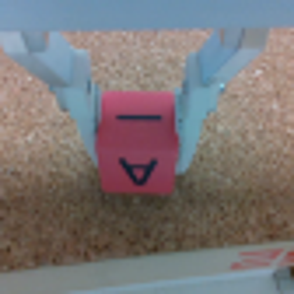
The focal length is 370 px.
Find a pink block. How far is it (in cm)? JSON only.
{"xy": [138, 145], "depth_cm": 16.7}
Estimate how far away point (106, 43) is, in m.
0.264
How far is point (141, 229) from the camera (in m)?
0.181
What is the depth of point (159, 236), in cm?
17.9
